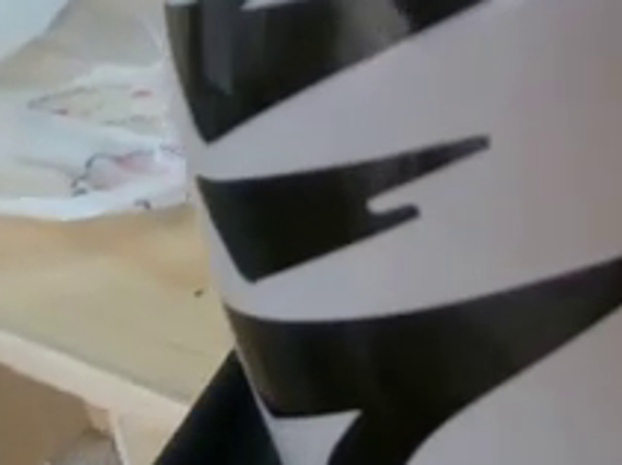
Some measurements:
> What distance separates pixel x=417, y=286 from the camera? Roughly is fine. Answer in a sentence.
The z-distance from the camera to pixel x=417, y=286 is 6 centimeters.
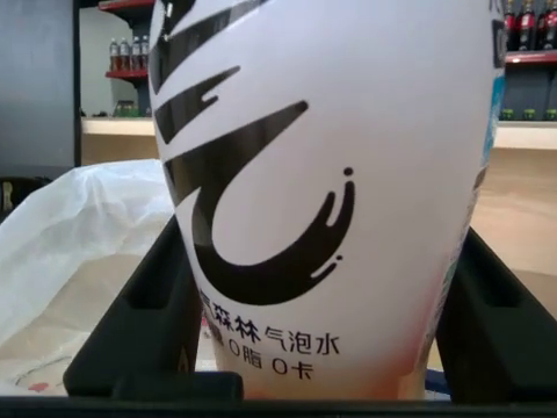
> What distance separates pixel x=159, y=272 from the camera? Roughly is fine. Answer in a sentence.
The z-distance from the camera to pixel x=159, y=272 is 9 centimeters.
